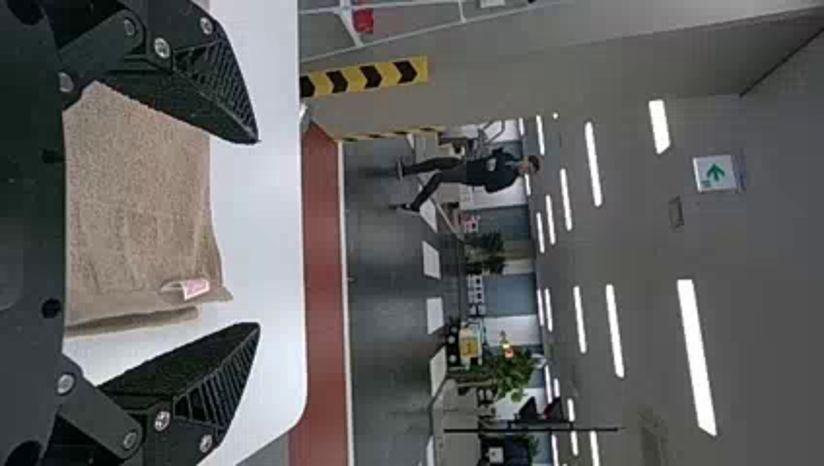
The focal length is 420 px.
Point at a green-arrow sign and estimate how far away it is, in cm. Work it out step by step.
Location: (714, 173)
Edge pixels: (714, 157), (718, 189)
Span in pixels = √((718 - 714)² + (189 - 157)²) = 32 px
Physical span ≈ 21.7 cm
Distance from the camera = focal length · physical span / span in pixels = 420 · 21.7 / 32 = 284.8 cm
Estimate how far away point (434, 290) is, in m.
7.473
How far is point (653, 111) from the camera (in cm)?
395.7
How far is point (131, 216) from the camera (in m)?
0.279
